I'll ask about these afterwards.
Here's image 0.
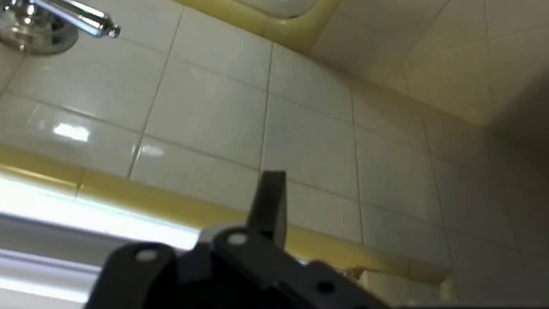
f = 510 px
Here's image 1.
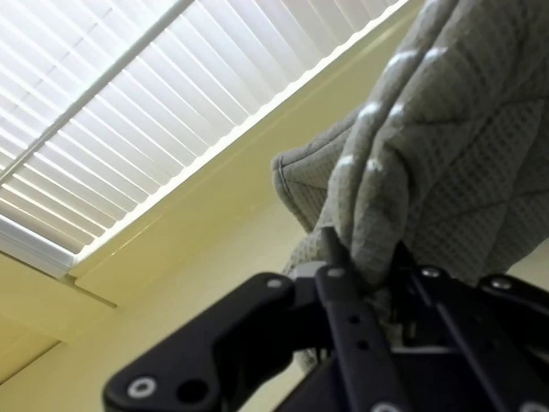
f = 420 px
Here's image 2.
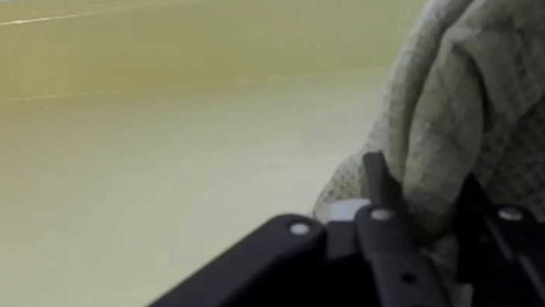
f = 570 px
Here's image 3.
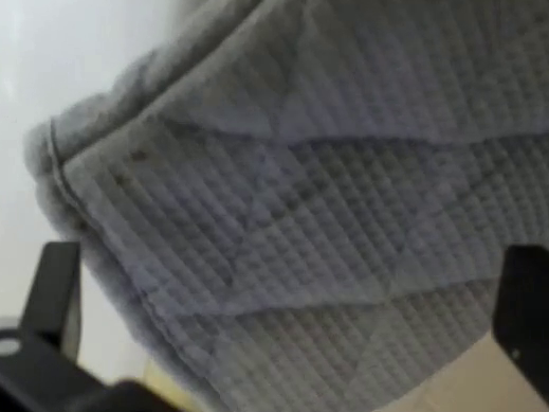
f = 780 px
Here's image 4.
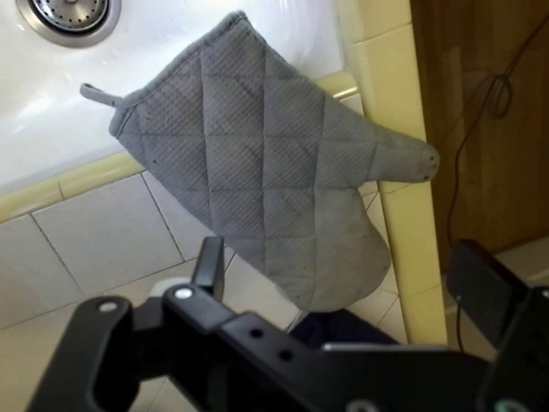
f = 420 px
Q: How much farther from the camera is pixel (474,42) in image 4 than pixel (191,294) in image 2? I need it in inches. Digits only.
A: 47
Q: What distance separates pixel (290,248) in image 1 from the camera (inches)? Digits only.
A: 18
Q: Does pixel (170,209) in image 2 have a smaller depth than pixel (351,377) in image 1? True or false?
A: false
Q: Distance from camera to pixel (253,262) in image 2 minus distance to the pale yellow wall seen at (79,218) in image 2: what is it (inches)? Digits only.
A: -11
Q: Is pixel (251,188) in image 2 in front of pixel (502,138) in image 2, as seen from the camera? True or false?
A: false
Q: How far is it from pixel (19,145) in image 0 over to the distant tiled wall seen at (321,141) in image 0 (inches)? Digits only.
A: 11
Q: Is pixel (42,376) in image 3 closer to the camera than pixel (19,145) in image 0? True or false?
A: true
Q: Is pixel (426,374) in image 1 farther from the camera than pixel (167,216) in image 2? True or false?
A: false
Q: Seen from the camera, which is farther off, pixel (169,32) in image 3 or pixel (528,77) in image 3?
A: pixel (169,32) in image 3
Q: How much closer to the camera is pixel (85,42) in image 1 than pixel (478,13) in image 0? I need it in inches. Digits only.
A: 6
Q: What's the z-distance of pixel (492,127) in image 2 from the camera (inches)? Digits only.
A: 5
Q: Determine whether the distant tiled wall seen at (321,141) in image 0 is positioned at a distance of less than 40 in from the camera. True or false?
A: true
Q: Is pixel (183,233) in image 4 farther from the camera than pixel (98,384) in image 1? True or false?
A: false
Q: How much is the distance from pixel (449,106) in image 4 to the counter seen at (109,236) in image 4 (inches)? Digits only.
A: 50
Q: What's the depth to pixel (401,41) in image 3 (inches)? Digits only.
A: 7
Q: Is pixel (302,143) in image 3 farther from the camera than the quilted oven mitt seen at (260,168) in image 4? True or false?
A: false
